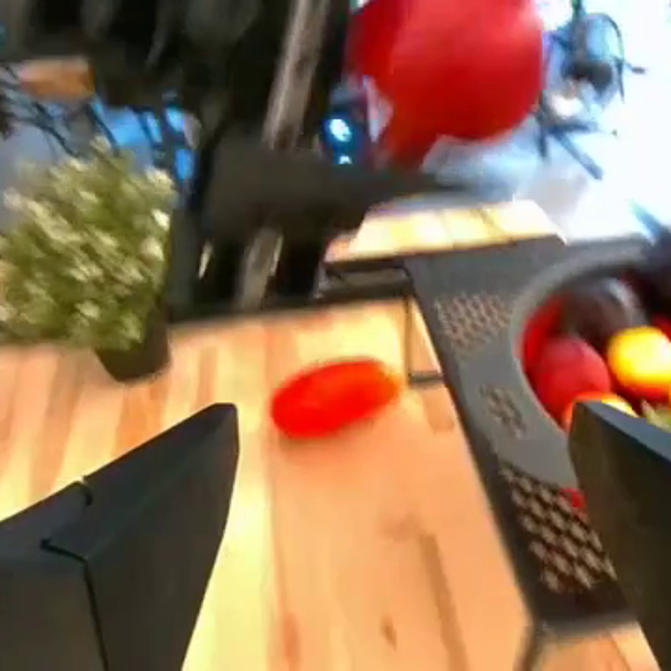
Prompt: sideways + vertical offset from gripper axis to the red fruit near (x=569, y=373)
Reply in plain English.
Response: Shift 88 millimetres to the right and 63 millimetres down.

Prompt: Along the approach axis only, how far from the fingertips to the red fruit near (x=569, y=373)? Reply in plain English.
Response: Roughly 165 millimetres.

